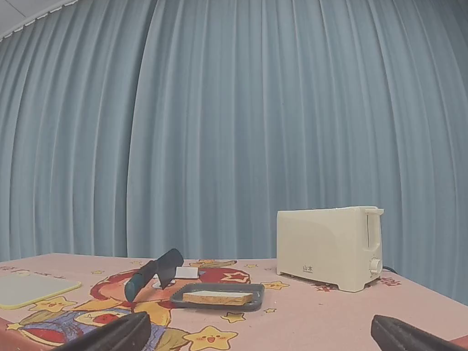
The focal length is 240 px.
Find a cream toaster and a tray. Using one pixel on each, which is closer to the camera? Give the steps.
Cream toaster: at (334, 246), depth ≈ 45.3 cm
Tray: at (258, 300), depth ≈ 37.7 cm
Comparison: 37.7 < 45.3
Closer to the camera: tray
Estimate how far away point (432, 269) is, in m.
1.271
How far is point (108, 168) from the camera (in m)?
1.285
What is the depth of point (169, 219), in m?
1.289
